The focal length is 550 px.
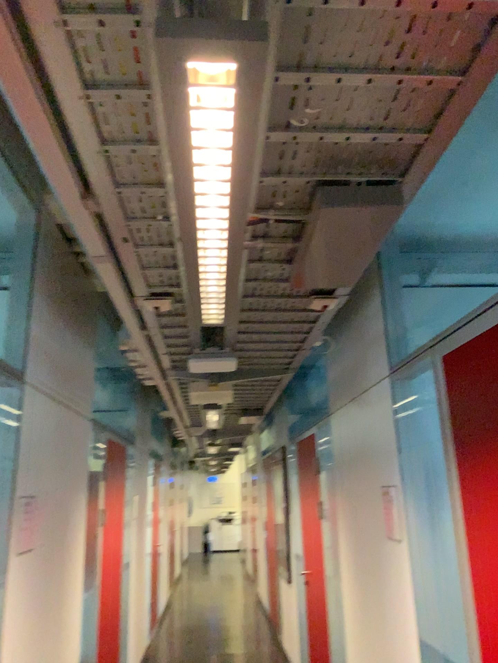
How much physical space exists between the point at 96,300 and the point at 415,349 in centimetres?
198

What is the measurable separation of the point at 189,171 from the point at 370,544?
2259 mm

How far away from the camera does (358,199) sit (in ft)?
3.86

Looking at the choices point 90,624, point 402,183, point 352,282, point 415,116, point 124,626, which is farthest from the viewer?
point 124,626

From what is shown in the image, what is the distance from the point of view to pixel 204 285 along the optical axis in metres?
1.60

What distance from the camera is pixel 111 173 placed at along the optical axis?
1137 millimetres

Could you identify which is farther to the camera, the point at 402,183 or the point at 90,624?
the point at 90,624

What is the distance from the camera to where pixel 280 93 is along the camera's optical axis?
3.05ft

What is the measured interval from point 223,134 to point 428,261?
1.81m

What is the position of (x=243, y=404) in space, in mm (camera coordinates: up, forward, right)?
(-573, 3984, -29)

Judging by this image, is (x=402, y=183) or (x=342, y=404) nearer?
(x=402, y=183)

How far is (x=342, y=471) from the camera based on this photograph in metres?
3.32

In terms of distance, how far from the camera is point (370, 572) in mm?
2695

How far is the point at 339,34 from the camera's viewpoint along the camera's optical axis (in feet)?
2.69

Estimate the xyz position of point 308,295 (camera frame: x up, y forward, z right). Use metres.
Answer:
(0.10, 1.92, 0.21)

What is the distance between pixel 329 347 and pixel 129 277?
191 centimetres

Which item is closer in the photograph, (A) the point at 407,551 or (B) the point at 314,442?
(A) the point at 407,551

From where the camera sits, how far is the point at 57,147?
3.62ft

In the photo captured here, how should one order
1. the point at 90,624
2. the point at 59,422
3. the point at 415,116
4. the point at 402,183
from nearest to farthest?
the point at 415,116
the point at 402,183
the point at 59,422
the point at 90,624

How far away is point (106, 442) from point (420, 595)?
2.37 meters

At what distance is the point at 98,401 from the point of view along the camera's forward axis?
11.2 ft

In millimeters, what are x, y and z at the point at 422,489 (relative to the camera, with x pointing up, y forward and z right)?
(-639, 2141, 676)

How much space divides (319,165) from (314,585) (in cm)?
393
